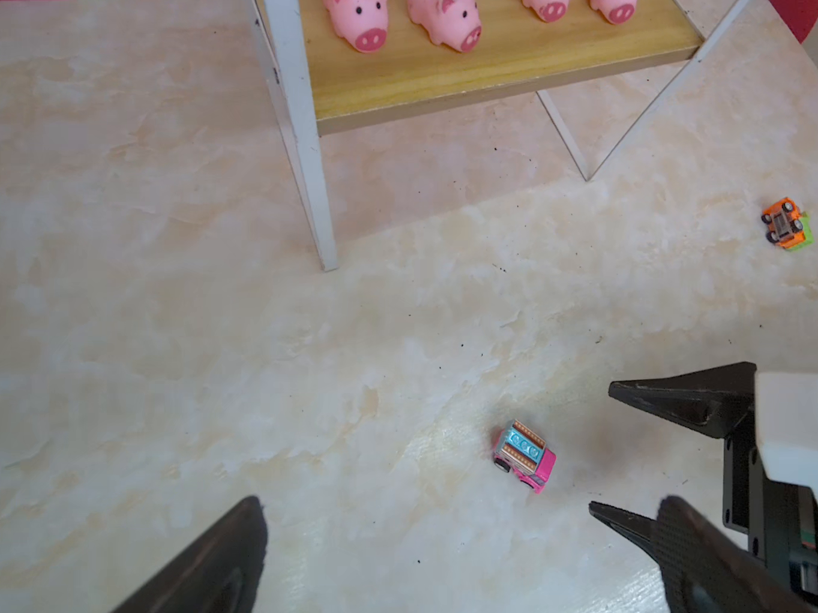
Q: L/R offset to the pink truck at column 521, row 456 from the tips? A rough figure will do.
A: 4 cm right.
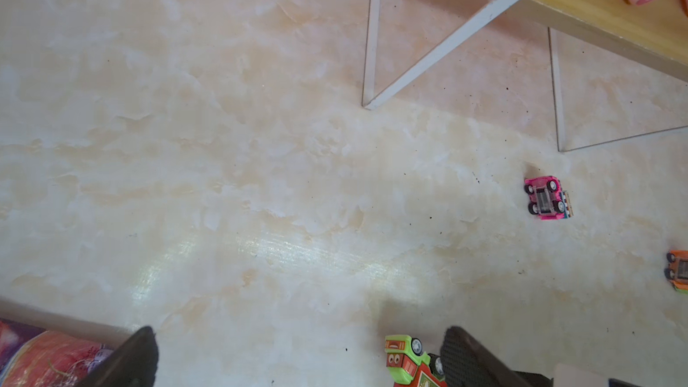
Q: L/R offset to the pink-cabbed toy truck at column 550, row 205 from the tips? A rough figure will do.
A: 28 cm right.
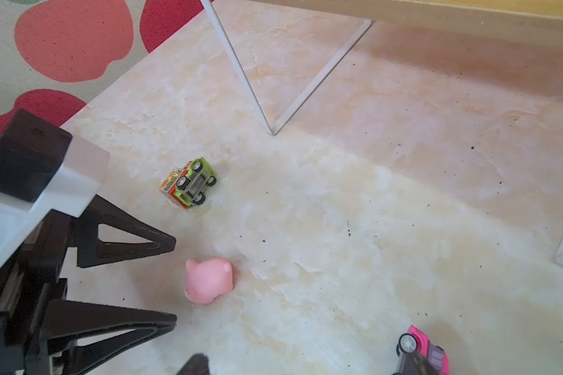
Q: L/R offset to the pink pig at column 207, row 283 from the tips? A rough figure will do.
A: 8 cm left.
